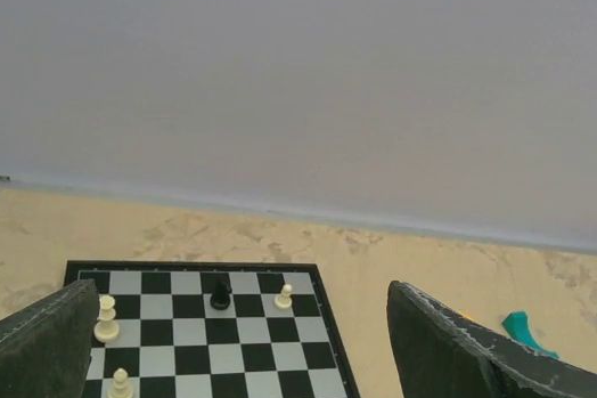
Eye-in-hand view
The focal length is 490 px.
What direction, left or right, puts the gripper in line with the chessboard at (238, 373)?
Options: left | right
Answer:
left
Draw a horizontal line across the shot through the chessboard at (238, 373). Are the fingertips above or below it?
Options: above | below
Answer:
above
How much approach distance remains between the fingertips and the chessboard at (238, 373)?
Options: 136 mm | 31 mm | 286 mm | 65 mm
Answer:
136 mm
